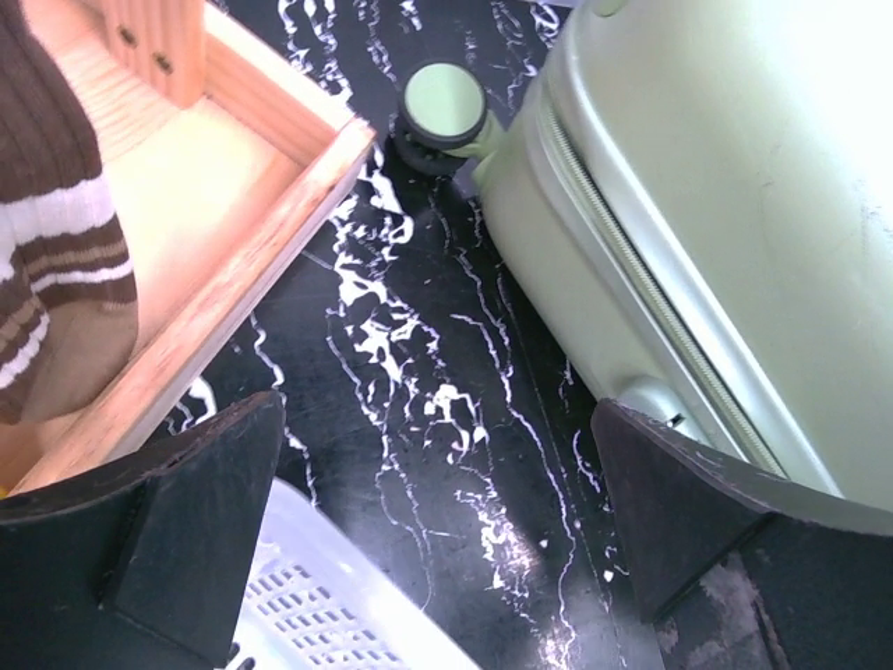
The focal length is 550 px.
Question: Would you say the basket at (349,614) is less than 3.6 centimetres from the gripper's fingertips?
A: No B: Yes
Answer: A

Question: What's the horizontal offset of the luggage at (726,180) from the tool tip in this view?
A: left by 10.9 centimetres B: right by 10.9 centimetres
Answer: B

Question: Along the gripper's pointing direction, how far is the fingertip plane from the luggage at (726,180)?
A: 21.9 centimetres B: 10.2 centimetres
Answer: B

